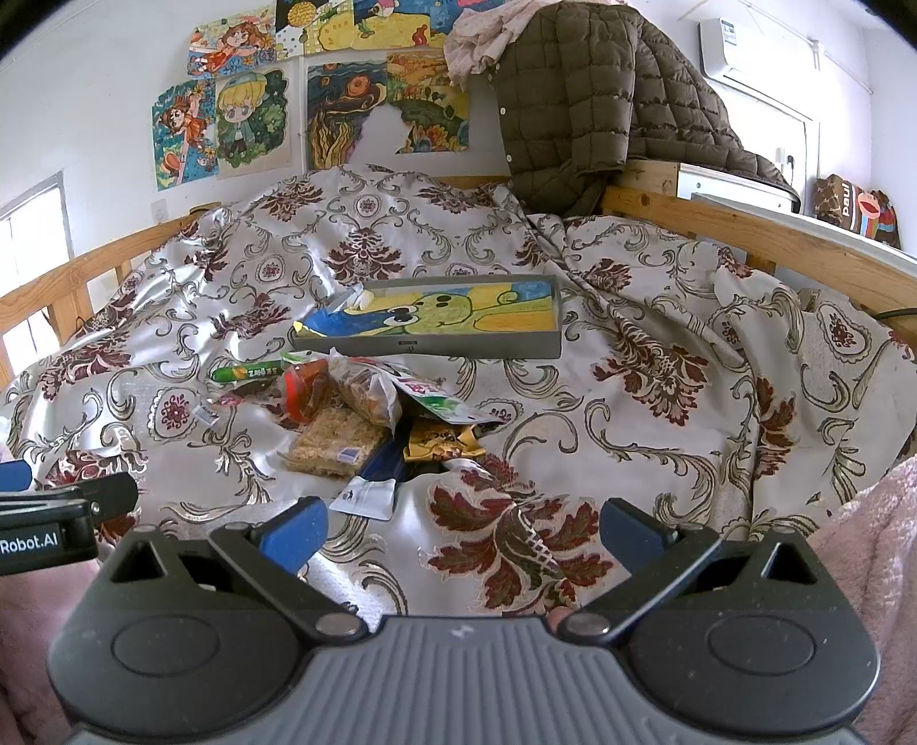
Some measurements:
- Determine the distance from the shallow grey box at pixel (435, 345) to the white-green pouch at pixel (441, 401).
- ~13.1 centimeters
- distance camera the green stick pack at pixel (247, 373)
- ~47.1 centimeters
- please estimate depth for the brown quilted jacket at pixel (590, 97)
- ~73.6 centimeters
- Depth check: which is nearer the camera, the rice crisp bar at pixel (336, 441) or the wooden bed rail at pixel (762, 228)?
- the rice crisp bar
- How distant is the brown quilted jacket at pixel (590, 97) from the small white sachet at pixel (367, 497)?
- ~92.8 centimeters
